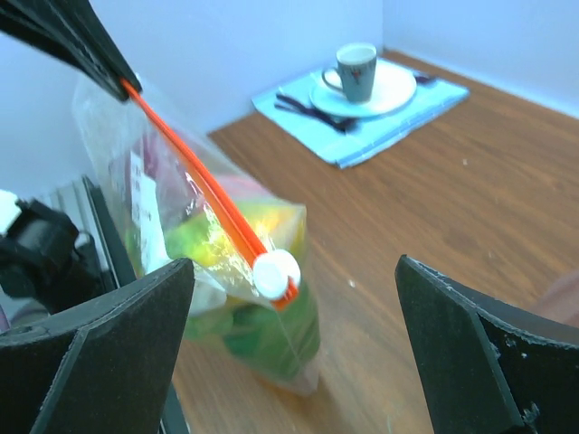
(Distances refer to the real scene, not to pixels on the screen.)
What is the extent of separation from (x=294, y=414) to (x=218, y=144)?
50.3 cm

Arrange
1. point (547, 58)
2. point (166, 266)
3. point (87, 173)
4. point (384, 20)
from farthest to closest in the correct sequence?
point (384, 20), point (87, 173), point (547, 58), point (166, 266)

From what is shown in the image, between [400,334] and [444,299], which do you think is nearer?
[444,299]

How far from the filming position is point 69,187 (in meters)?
0.658

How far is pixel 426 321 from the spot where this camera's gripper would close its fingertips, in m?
0.057

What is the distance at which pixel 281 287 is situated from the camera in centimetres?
12.5

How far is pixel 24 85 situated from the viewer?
1.791ft

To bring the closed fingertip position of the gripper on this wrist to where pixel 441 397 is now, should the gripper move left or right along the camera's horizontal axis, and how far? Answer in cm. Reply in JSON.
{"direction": "right", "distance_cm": 4.4}

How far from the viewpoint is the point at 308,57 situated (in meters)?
0.784

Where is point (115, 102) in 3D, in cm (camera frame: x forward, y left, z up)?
(21.4, 11.0, 7.3)

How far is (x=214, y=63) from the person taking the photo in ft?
2.239

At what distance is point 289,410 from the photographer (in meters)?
0.342

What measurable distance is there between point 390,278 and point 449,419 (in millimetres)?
331

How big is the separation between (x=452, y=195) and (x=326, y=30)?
493 mm

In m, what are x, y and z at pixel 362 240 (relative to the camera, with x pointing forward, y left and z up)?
(0.468, -0.086, -0.023)

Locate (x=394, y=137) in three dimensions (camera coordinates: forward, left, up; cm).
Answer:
(60.1, -16.6, 14.3)

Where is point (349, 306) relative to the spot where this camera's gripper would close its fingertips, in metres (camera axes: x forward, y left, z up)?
(0.258, -0.062, -0.078)

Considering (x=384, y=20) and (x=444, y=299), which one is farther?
(x=384, y=20)

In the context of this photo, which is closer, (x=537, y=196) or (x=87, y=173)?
(x=537, y=196)

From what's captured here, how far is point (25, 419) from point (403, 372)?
1.128ft

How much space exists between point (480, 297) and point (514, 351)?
32 mm

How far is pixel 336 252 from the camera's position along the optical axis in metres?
0.461

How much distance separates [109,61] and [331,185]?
1.318 ft

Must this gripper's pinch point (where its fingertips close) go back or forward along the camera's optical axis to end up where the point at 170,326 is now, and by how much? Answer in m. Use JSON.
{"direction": "back", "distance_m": 0.027}

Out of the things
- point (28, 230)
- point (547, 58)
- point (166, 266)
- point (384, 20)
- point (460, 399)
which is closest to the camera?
point (460, 399)

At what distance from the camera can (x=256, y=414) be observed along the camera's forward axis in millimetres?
345

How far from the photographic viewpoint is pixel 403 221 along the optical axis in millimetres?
477
